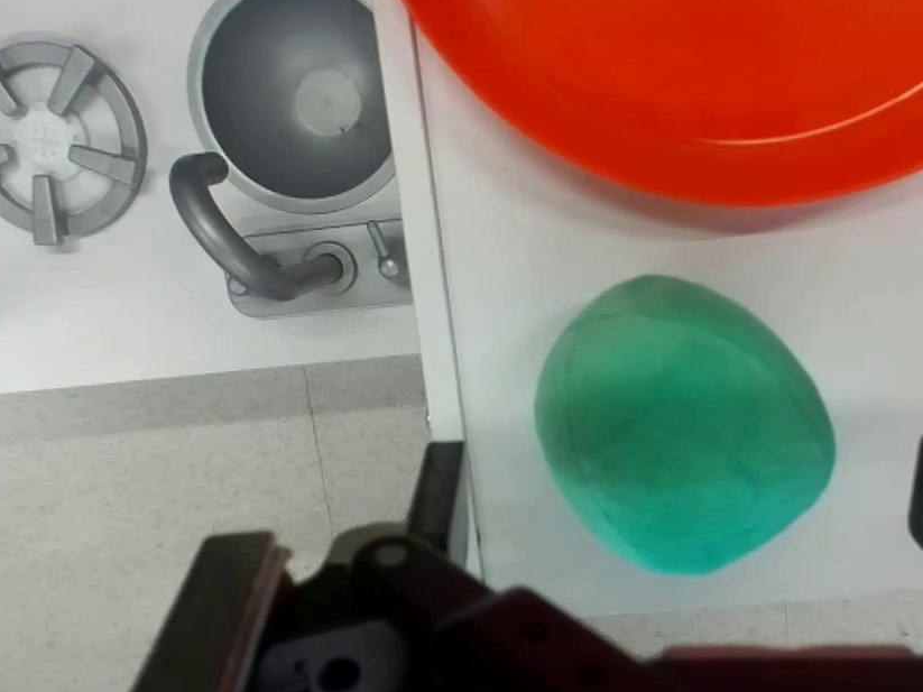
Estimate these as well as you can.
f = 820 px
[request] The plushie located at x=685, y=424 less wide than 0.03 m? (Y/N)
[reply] N
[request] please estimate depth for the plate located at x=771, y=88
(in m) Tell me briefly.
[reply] Close to 0.20 m.
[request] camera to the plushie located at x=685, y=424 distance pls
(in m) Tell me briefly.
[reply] 0.16 m.
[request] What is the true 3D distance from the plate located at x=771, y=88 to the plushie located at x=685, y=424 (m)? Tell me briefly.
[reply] Just about 0.09 m.
